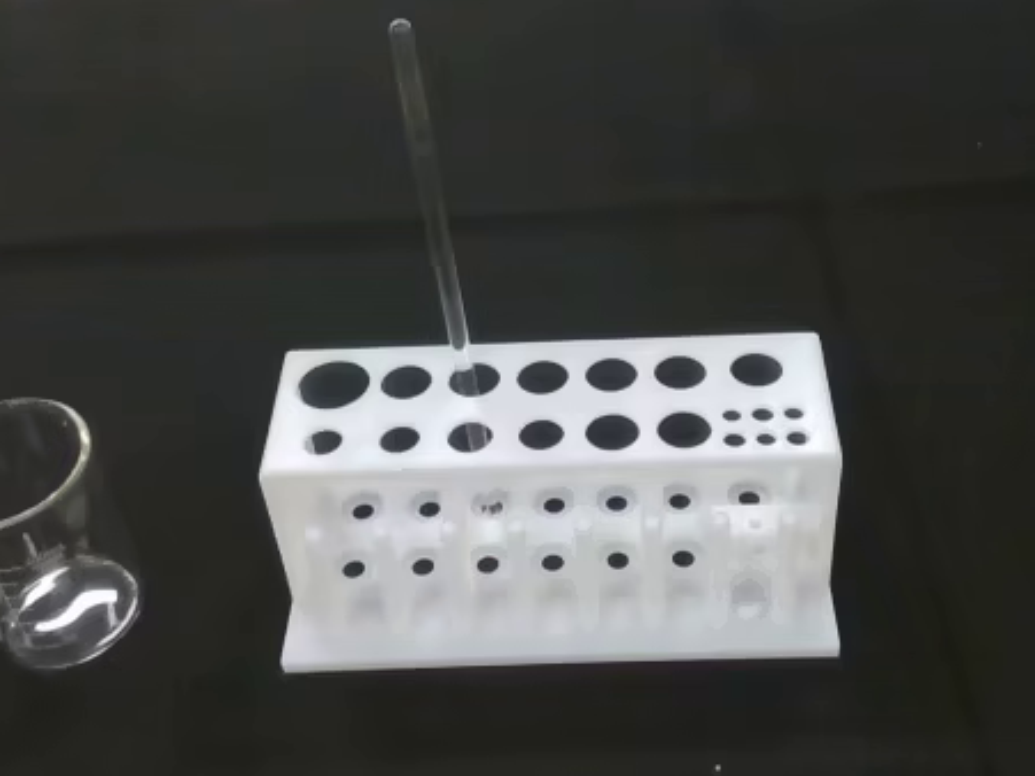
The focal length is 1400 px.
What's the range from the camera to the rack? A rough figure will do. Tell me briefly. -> From the viewpoint of this photo, the rack is 0.56 meters away.
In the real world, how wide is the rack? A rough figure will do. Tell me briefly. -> The rack measures 0.13 meters across.
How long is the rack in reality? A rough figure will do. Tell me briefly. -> Taking its longest dimension, the rack measures about 0.23 meters.
